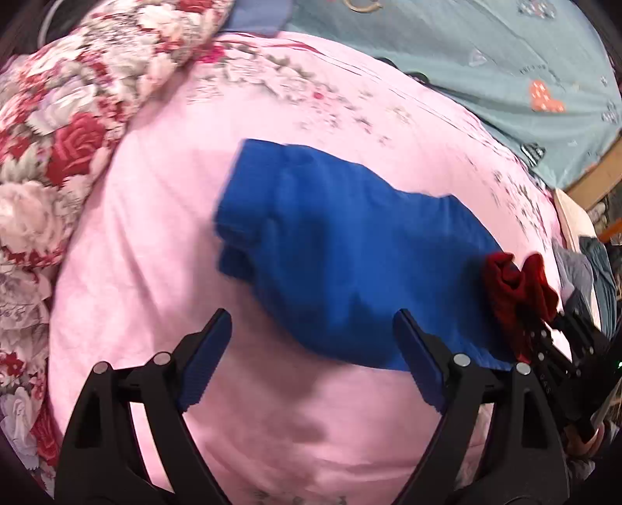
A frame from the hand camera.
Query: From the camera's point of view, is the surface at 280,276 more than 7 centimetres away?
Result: Yep
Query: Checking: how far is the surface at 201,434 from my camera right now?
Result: Approx. 11.0 centimetres
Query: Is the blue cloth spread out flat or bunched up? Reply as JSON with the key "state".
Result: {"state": "bunched up"}
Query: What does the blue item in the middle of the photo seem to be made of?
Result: Soft fabric
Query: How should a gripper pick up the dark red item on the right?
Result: Pinch a raised fold gently
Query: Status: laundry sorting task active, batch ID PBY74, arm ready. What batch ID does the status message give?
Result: PBY74
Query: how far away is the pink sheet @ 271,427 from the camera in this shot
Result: Approx. 12.9 centimetres
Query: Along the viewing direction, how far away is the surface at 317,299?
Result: Approx. 13.7 centimetres
